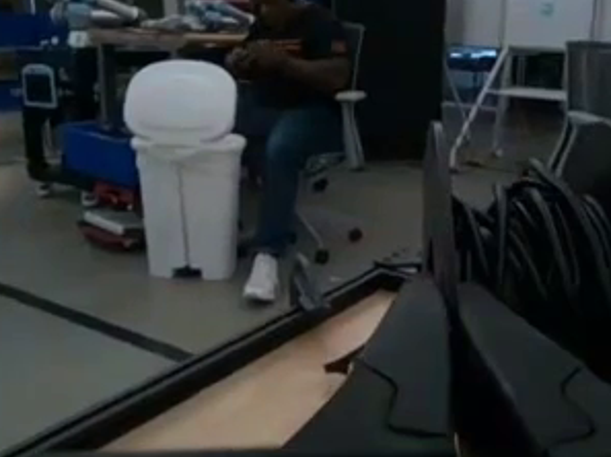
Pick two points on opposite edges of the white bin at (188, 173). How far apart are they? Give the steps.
True size ≈ 38.5 cm
Edges: (145, 206), (237, 206)
Apparent size = 237 − 145 = 92 px
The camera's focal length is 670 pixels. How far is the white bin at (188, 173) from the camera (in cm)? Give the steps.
Distance from the camera = focal length × true size ÷ apparent size = 670 × 38.5 ÷ 92 = 280.4 cm
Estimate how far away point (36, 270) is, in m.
2.829
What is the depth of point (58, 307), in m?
2.494
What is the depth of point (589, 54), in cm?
328.6
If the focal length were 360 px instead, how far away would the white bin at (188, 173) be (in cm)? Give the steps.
Distance from the camera = focal length × true size ÷ apparent size = 360 × 38.5 ÷ 92 = 150.7 cm
